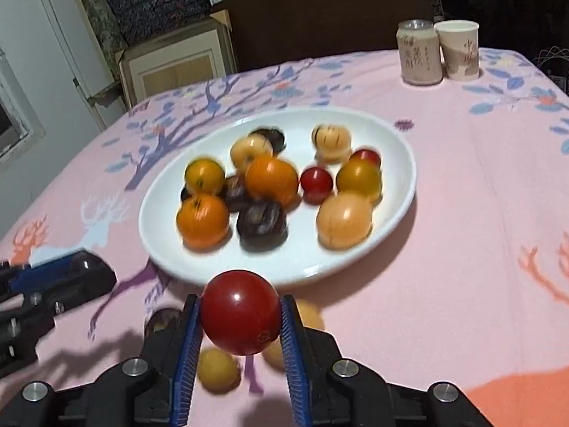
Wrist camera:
To pick up the red cherry tomato located at x=240, y=311, how wide is it across (mm)? Number only.
28

Give me the depth of the paper cup. I need it in mm. Number only.
342

How much is the distance from the paper cup located at x=459, y=35 to the red cherry tomato located at x=240, y=311 (mm)? Number only.
476

camera to the red cherry tomato located at x=240, y=311 distance pls
I need it in mm. Number only.
110

